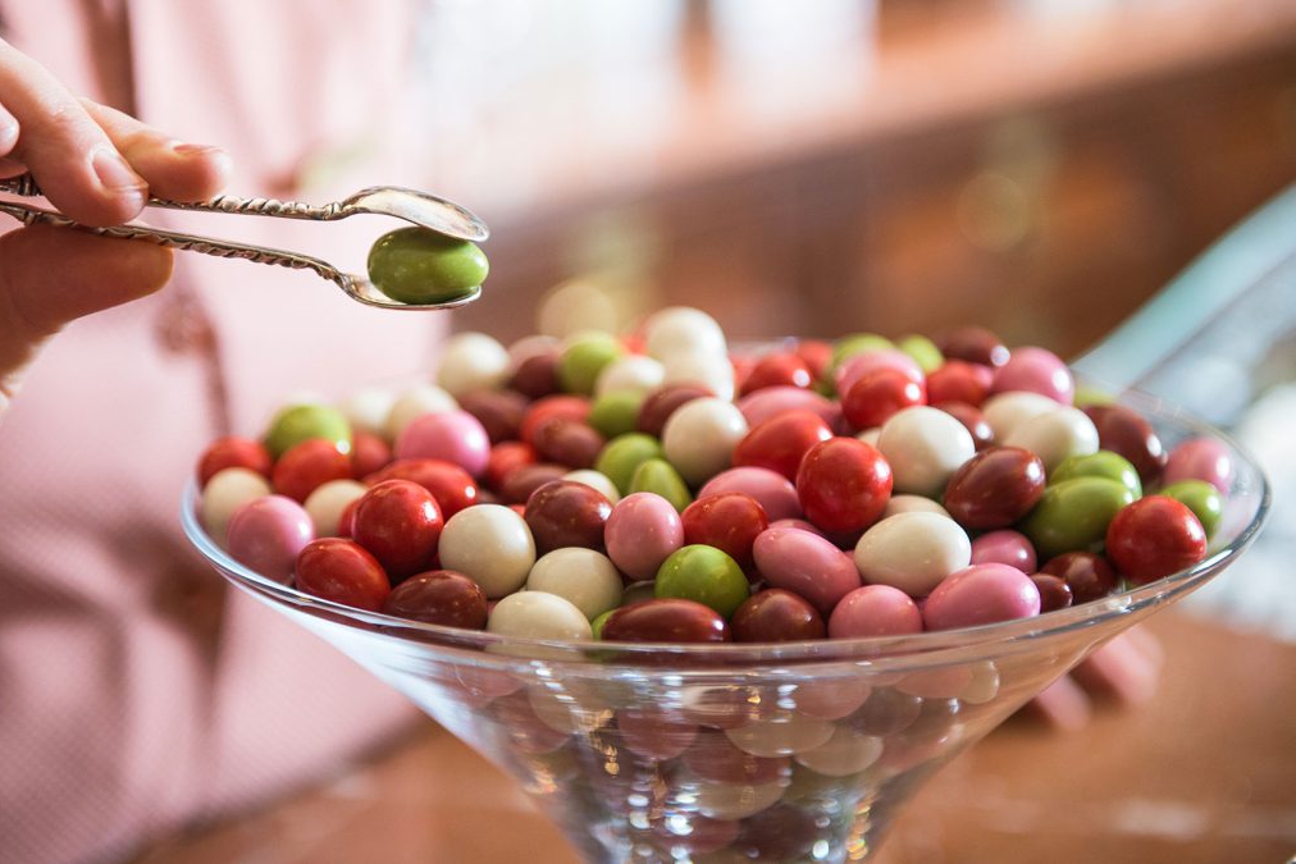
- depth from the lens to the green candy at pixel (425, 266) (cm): 36
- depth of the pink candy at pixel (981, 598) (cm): 33
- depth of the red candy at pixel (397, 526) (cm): 36
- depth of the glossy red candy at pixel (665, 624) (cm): 33
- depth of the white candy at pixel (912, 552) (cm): 35
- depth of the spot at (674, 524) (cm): 36
